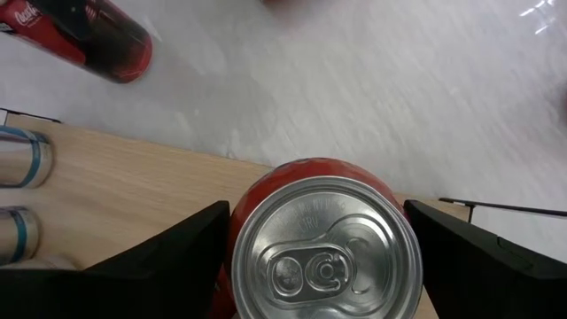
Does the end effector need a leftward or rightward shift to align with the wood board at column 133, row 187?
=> left
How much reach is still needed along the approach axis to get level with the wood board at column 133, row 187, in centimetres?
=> 11.7
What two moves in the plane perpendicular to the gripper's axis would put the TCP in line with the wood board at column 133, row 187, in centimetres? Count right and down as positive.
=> (-13.6, 4.4)
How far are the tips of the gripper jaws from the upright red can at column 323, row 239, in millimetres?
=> 28
